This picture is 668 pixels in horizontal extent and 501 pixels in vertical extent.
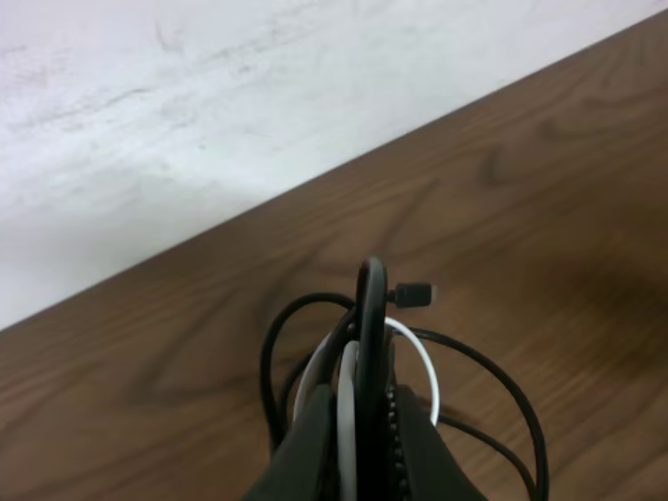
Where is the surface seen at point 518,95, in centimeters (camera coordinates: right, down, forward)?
(20.2, -17.0, 48.0)

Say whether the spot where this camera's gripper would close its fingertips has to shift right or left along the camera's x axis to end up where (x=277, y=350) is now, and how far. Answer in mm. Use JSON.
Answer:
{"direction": "left", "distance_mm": 46}

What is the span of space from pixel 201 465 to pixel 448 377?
171mm

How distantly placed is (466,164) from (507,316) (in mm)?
160

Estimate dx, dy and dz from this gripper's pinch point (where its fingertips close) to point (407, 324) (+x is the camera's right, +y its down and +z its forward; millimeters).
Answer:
(49, 21, 239)

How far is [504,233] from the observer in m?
0.378

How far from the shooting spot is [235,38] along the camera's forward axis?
28.9 cm

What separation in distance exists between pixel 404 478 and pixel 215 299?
308 millimetres

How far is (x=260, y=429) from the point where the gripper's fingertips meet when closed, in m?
0.227

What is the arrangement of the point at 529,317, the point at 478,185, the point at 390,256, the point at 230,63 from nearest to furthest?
the point at 230,63, the point at 529,317, the point at 390,256, the point at 478,185

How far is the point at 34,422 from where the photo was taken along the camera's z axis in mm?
310

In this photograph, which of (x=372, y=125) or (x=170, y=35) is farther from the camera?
(x=372, y=125)

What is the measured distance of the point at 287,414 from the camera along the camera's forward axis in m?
0.304

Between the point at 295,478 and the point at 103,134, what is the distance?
284 mm

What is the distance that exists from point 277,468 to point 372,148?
0.401 meters

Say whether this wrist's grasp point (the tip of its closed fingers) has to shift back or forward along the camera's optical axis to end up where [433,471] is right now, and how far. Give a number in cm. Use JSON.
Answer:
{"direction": "back", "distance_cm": 3.4}

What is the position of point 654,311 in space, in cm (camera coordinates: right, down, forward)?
(24.7, 4.7, 32.9)

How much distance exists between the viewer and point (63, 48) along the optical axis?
9.60 inches

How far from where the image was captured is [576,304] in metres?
0.337

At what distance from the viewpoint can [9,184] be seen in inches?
10.99

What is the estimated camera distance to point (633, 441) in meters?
0.279

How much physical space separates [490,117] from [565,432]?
12.31 inches

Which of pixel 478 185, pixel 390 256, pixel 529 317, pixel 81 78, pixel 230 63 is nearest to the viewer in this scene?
pixel 81 78

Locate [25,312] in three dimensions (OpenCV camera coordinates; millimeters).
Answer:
(-230, 46, 352)

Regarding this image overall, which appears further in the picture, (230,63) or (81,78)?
(230,63)

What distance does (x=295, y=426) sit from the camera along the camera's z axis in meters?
0.076
